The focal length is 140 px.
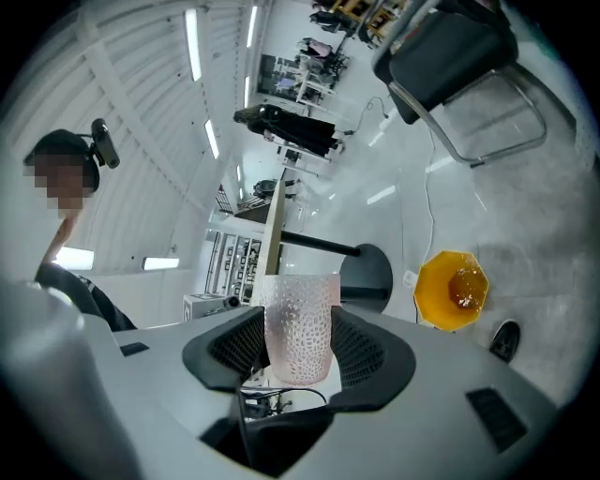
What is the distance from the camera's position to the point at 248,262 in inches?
164.94

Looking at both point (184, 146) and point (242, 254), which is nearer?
point (184, 146)

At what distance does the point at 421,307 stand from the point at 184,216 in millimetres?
4556

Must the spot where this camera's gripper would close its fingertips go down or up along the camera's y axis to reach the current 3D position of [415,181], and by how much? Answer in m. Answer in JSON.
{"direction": "up", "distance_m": 0.381}

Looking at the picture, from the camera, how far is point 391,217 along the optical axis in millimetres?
848

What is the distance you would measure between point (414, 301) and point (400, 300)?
0.087m

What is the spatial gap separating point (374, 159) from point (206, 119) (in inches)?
166.93

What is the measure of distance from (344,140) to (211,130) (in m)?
3.029

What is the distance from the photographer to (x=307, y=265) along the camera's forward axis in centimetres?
224.1

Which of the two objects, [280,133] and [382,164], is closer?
[382,164]

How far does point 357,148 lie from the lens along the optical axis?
140.1 centimetres

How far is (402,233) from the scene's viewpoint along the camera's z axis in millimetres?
738

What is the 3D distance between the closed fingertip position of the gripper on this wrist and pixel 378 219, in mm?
1072

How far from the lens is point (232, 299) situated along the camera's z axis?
22.1 centimetres

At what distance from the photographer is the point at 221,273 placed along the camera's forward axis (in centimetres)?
387.5

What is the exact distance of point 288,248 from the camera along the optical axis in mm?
3858

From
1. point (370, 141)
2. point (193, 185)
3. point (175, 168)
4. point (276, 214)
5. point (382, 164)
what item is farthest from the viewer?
point (193, 185)

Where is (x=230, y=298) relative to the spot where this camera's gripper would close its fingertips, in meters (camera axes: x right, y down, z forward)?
(-0.109, 0.057, 0.113)

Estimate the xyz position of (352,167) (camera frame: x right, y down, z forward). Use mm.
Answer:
(625, -779, 1468)

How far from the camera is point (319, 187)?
246.2 cm

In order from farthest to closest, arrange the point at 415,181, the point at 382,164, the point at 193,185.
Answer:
the point at 193,185
the point at 382,164
the point at 415,181

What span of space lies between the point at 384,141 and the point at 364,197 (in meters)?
0.535

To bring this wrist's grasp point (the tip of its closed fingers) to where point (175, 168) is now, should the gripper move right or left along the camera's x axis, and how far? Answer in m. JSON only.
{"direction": "left", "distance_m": 2.662}

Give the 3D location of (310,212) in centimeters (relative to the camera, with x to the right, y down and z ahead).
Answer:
(25.3, -43.8, 264.8)

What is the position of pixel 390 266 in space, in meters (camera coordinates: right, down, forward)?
(0.580, 0.196, 0.778)

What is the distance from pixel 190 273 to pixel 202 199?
2476 millimetres
